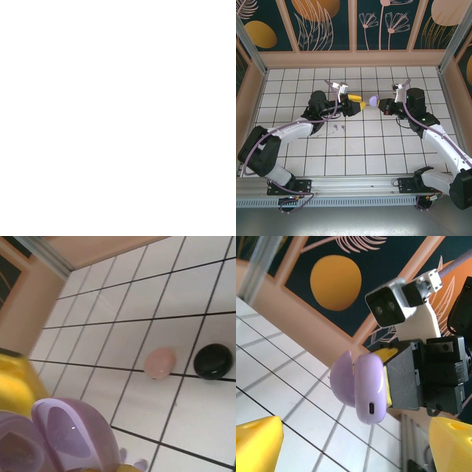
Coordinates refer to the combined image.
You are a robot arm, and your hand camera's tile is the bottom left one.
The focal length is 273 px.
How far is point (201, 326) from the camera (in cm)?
39.7
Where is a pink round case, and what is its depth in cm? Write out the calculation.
Position in the image: (159, 362)
Edge pixels: (147, 375), (172, 350)
Span in pixels = √((172 − 147)² + (375 − 350)²) = 35 px
True span ≈ 5.1 cm
Depth = focal length × true span / span in pixels = 273 × 5.1 / 35 = 39.8 cm
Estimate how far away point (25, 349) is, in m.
0.807
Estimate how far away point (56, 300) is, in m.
0.802
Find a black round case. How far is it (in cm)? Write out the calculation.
Position in the image: (212, 360)
Edge pixels: (198, 376), (227, 347)
Span in pixels = √((227 − 198)² + (376 − 347)²) = 41 px
True span ≈ 4.9 cm
Depth = focal length × true span / span in pixels = 273 × 4.9 / 41 = 32.6 cm
